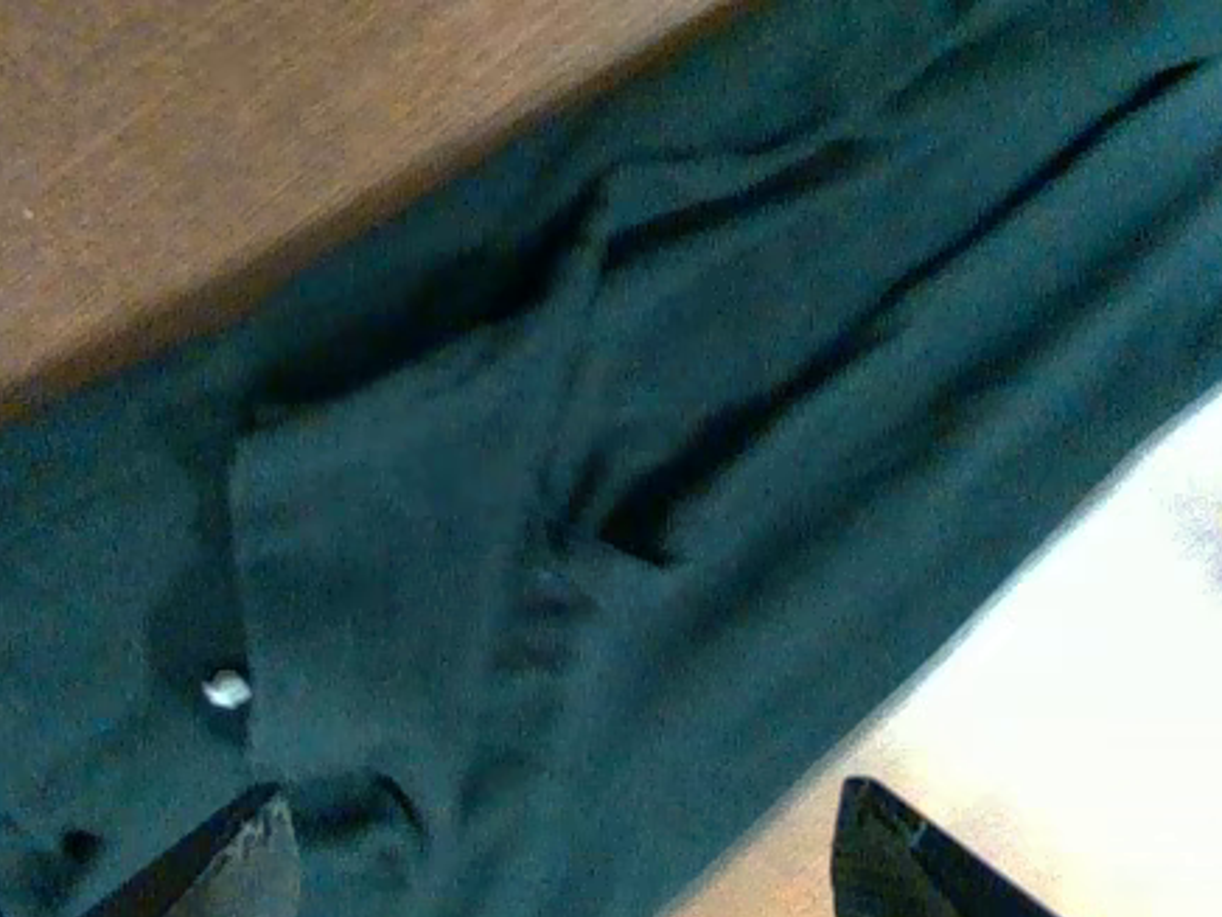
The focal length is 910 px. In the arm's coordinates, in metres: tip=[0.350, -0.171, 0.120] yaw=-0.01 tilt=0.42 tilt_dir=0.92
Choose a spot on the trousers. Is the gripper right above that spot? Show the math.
Trousers: pixel (517, 506)
Spot straight below the gripper: (439, 602)
Error right in the picture ~ 0.018 m
Error up in the picture ~ 0.020 m
Picture right, in the arm's axes = (cos(yaw), sin(yaw)) = (cos(-0.01), sin(-0.01)) = (1.000, -0.010)
Picture up, in the arm's axes = (-sin(yaw), cos(yaw)) = (0.010, 1.000)
Move = error right * picture right + error up * picture up = 0.018 * (1.000, -0.010) + 0.020 * (0.010, 1.000) = (0.018, 0.020) m
New position = tip + move = (0.350, -0.171) + (0.018, 0.020) = (0.368, -0.151) m
Distance to move = sqrt(0.018**2 + 0.020**2) = 0.027 m
Lined up (within 0.02 m)? 0.027 >= 0.02, so no
